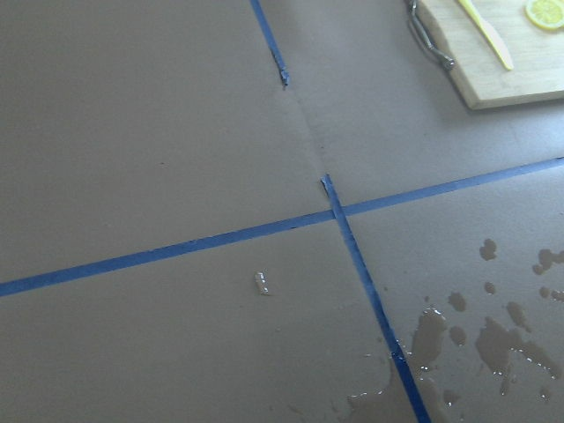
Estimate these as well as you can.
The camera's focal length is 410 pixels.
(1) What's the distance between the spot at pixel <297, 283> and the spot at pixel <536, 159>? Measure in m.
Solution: 0.334
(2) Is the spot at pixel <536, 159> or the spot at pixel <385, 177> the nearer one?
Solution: spot at pixel <385, 177>
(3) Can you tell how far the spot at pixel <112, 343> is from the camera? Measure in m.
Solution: 0.288
